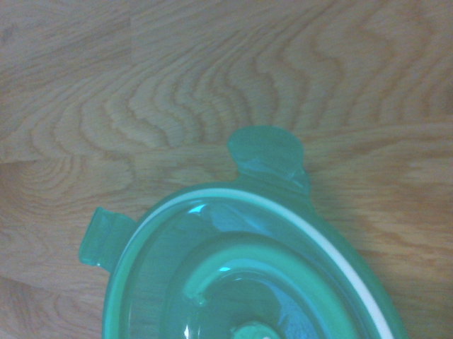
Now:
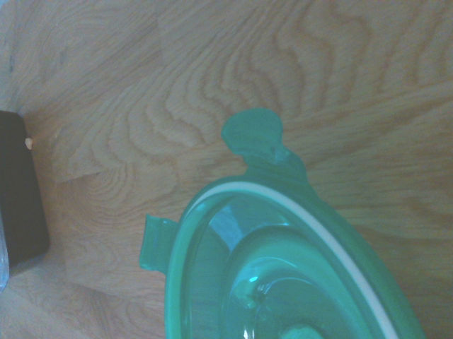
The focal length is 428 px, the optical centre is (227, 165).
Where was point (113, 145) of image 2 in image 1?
[60, 134]
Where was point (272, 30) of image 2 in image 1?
[252, 54]
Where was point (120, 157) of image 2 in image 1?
[67, 147]
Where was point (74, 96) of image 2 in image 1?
[17, 77]
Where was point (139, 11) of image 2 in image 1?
[109, 7]
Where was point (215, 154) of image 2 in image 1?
[179, 157]
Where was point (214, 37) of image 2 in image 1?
[191, 48]
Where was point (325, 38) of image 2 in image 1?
[302, 70]
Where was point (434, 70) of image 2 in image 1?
[393, 114]
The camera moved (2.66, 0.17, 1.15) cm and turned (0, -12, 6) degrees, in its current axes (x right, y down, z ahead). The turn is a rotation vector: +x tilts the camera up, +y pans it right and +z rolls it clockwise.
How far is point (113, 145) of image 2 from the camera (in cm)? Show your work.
Match in image 1: (60, 134)
Lens distortion: small
Corrected for the turn = (60, 134) rotated by (0, 12, -6) degrees = (155, 148)
Disparity in x = 155 - 113 = 42 px
Pixels from centre = 155 - 227 = -72 px
Depth = (focal length * move right - pixels from centre * move ahead) / disparity = (428 * 2.66 - (-72) * 1.15) / 42 = (1138.48 - (-82.8)) / 42 = 1221.28 / 42 = 29.1 cm
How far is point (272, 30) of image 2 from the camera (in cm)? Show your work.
Match in image 1: (252, 54)
Lens distortion: small
Corrected for the turn = (252, 54) rotated by (0, 12, -6) degrees = (332, 44)
Disparity in x = 332 - 272 = 60 px
Pixels from centre = 332 - 227 = 105 px
Depth = (focal length * move right - pixels from centre * move ahead) / disparity = (428 * 2.66 - 105 * 1.15) / 60 = (1138.48 - 120.75) / 60 = 1017.73 / 60 = 17.0 cm
